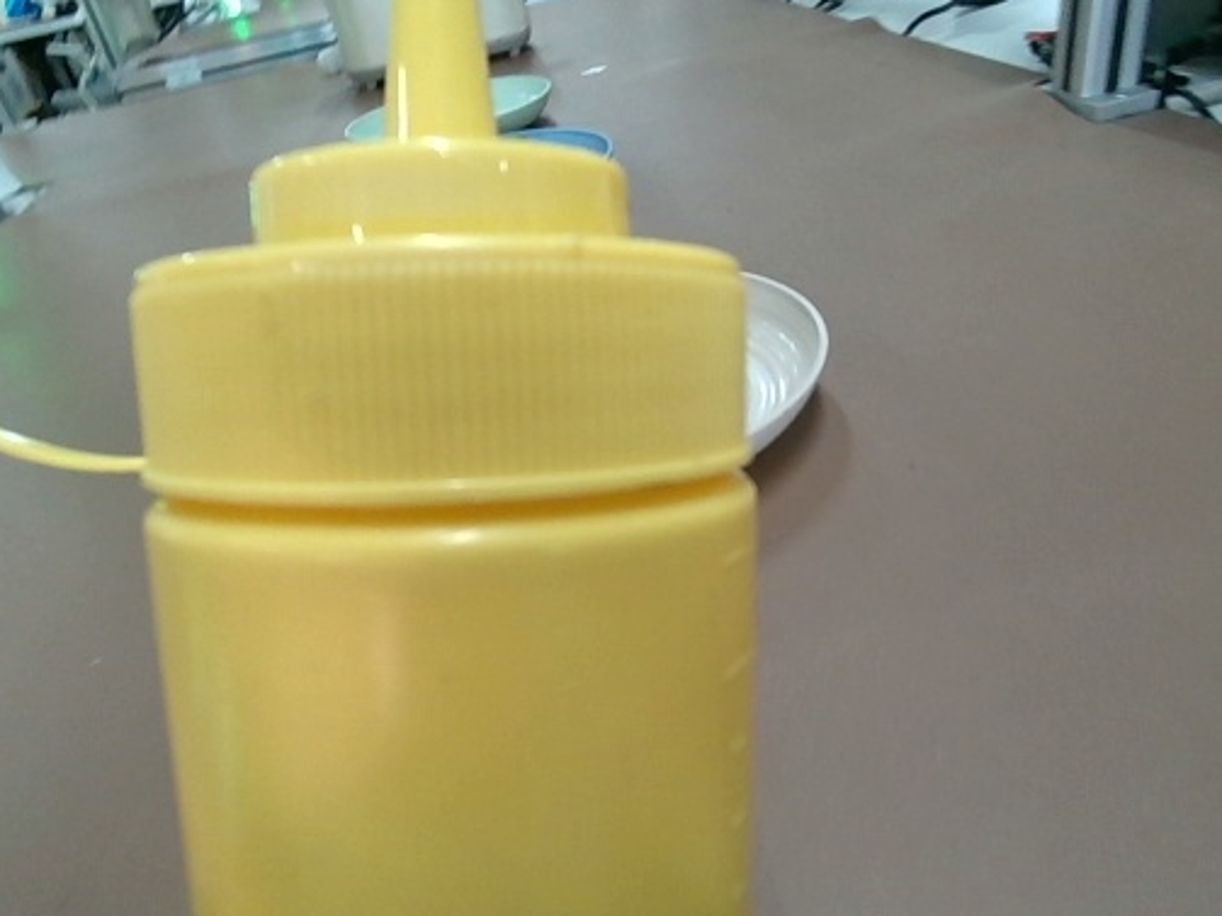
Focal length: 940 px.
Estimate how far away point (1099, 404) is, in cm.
33.6
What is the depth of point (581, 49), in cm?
114.4
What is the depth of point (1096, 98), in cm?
59.7
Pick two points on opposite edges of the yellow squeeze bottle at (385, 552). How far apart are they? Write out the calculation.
True size ≈ 5.9 cm
Edges: (151, 561), (751, 538)
Size in pixels = sqrt((751 - 151)^2 + (561 - 538)^2) = 600 px
